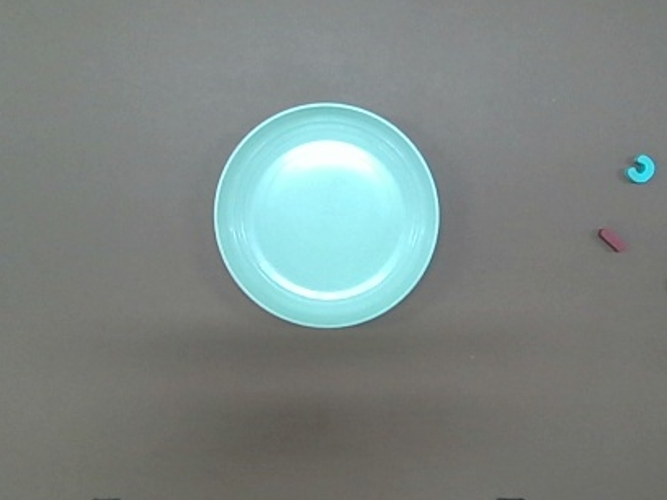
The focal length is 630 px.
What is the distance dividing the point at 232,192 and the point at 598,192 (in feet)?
1.097

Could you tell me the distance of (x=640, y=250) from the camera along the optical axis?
582 millimetres

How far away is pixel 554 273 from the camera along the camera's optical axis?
58.4 centimetres

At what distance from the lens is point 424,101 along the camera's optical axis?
0.570m

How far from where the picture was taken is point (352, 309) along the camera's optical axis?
57.0 cm

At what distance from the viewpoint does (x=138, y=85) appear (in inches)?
22.37

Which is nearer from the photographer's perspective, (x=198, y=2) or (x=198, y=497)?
(x=198, y=2)

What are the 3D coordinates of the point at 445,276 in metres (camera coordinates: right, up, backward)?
(0.104, -0.025, -0.584)

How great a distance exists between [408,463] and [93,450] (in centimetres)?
30.3

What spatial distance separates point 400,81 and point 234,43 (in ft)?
0.494

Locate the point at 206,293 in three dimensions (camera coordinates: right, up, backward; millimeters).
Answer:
(-117, -40, -585)

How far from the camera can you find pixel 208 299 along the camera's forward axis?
0.586 m

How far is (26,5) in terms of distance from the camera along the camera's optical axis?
1.844 feet

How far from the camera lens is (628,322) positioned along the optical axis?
1.930ft

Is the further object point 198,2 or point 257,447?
point 257,447

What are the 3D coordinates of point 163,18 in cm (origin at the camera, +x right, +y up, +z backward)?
(-15.0, 20.3, -56.3)

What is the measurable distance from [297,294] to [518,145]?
24.3 centimetres

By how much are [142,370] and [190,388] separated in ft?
0.159

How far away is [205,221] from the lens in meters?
0.579

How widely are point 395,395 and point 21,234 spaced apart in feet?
1.233
